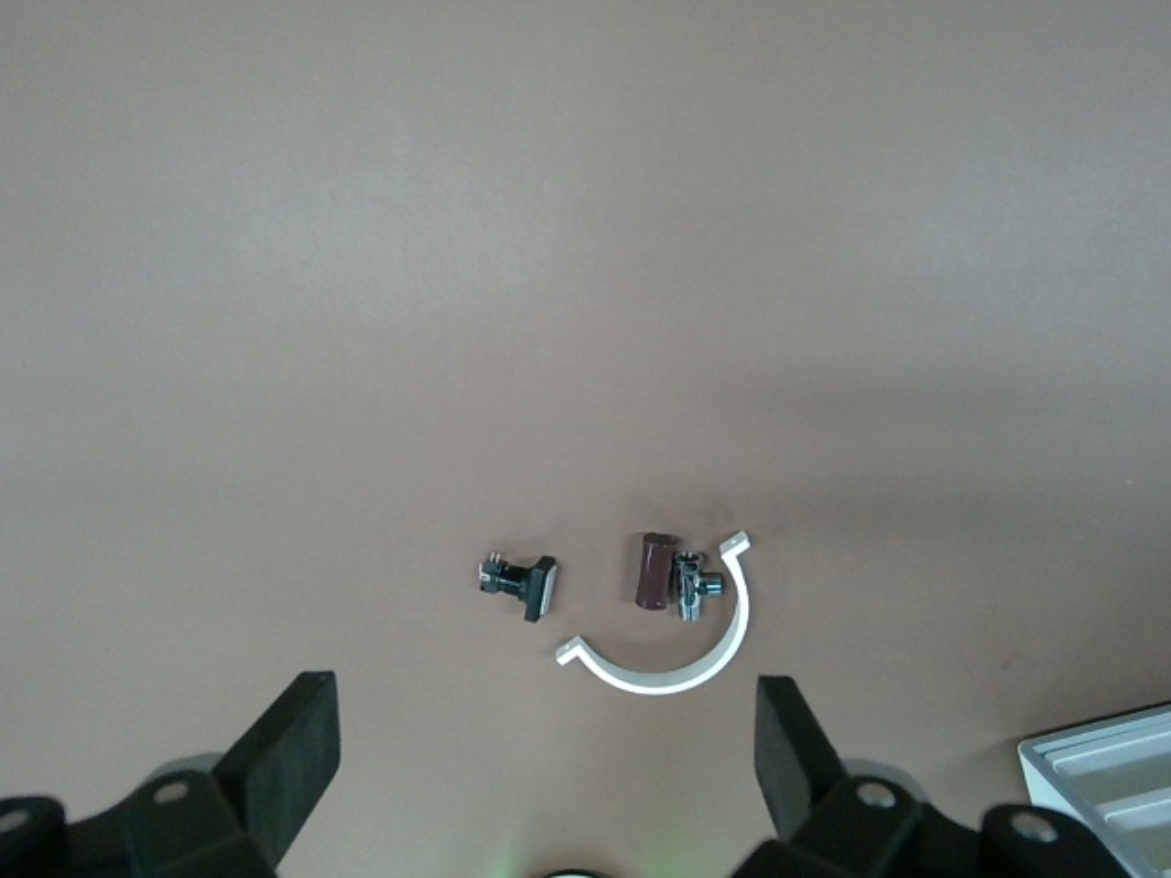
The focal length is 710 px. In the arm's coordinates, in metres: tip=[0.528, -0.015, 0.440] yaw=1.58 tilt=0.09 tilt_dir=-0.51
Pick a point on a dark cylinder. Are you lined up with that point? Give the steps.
Dark cylinder: at (655, 571)
Spot straight below the gripper: (602, 433)
Gap right in the image ≈ 0.043 m
Gap up in the image ≈ -0.116 m
Image right, in the arm's axes = (cos(yaw), sin(yaw)) = (cos(1.58), sin(1.58)) = (-0.009, 1.000)
Image up, in the arm's axes = (-sin(yaw), cos(yaw)) = (-1.000, -0.009)
Move = gap right × image right + gap up × image up = 0.043 × (-0.009, 1.000) + (-0.116) × (-1.000, -0.009) = (0.116, 0.044) m
New position = tip + move = (0.528, -0.015) + (0.116, 0.044) = (0.644, 0.029) m
Length of the move = √(0.116² + 0.044²) = 0.124 m
Lined up (within 0.02 m)? 0.124 ≥ 0.02, so no
